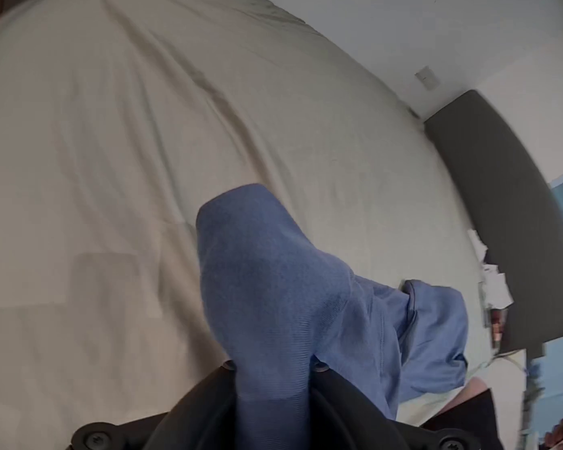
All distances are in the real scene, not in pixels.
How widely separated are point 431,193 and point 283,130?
487 millimetres

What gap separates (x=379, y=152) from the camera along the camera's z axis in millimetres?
441

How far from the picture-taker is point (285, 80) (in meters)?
0.373

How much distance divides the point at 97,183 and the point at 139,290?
97 mm

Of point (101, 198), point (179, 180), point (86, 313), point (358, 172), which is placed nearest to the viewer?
point (86, 313)

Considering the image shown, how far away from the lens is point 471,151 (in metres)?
1.020

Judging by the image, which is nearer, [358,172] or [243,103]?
[243,103]

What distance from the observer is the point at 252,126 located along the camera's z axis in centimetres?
26.8

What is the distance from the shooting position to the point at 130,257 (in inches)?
5.71

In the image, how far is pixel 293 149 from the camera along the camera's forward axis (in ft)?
0.939

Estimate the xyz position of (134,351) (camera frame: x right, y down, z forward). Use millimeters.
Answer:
(-102, 84, 119)

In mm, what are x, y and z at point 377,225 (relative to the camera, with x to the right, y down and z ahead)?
(138, -2, 315)

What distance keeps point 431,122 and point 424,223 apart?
4.526 ft

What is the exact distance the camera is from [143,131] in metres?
0.189

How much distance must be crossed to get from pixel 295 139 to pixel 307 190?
0.271 feet

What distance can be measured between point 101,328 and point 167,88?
0.260m

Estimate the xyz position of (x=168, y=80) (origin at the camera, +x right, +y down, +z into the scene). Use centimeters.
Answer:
(-13.9, -18.5, 23.2)

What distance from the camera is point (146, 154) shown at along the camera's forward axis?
0.596 feet

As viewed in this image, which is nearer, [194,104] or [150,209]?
[150,209]

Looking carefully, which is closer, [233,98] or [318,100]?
[233,98]

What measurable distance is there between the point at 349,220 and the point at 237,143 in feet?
0.534

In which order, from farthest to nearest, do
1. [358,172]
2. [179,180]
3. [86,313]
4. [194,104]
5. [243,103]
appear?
[358,172]
[243,103]
[194,104]
[179,180]
[86,313]

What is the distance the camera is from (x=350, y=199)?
30.4 cm
